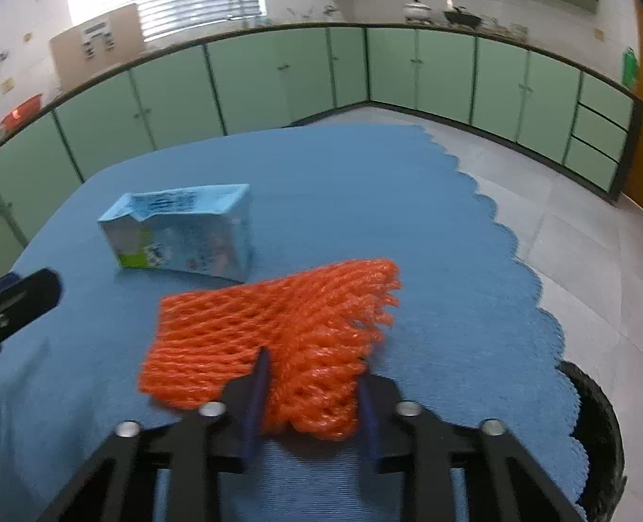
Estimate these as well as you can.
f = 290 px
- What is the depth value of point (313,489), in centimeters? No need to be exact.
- Approx. 8 centimeters.
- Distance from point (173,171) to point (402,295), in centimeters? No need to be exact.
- Approx. 30 centimeters.
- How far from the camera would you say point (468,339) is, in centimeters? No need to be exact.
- Approx. 12 centimeters.
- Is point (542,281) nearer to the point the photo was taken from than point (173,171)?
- No.
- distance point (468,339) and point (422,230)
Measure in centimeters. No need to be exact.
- Approx. 8 centimeters.
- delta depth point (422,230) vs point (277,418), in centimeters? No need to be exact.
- Approx. 9 centimeters.
